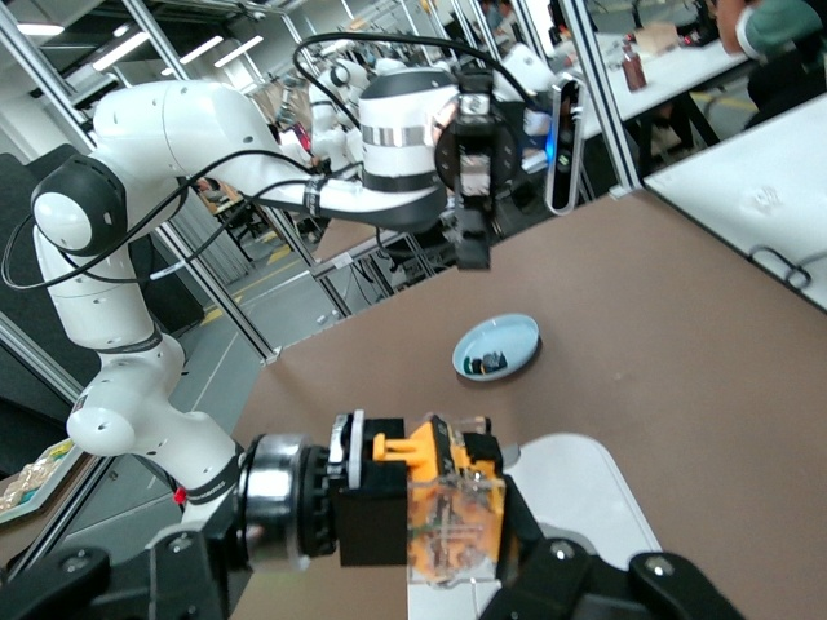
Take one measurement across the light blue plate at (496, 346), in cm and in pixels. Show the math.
Physical size ≈ 18.5 cm
Opposite edges: (454, 369), (538, 327)
Size in the image = √((538 - 454)² + (369 - 327)²) = 94 px
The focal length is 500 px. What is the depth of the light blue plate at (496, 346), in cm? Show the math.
Depth = focal length × physical size / size in the image = 500 × 18.5 / 94 = 98.4 cm
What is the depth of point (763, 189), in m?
1.024
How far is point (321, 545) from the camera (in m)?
0.124
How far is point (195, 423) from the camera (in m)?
0.831
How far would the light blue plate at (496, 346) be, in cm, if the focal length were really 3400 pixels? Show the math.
Depth = focal length × physical size / size in the image = 3400 × 18.5 / 94 = 669.1 cm
